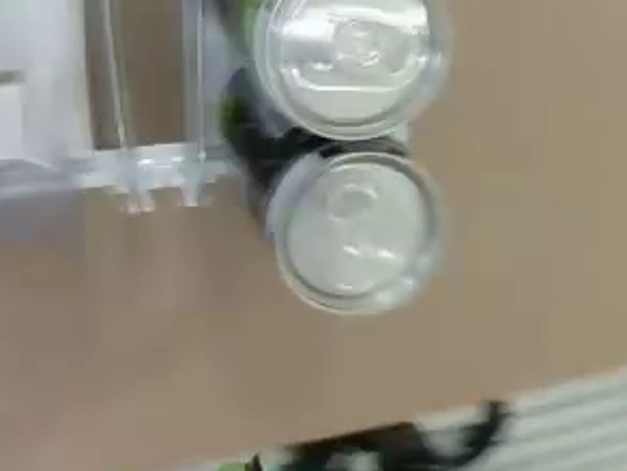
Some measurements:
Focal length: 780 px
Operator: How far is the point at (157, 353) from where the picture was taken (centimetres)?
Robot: roughly 40.6 centimetres
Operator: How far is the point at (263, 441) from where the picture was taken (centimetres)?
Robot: roughly 44.6 centimetres
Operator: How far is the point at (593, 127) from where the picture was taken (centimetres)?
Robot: roughly 41.5 centimetres
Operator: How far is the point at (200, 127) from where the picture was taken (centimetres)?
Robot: roughly 35.9 centimetres
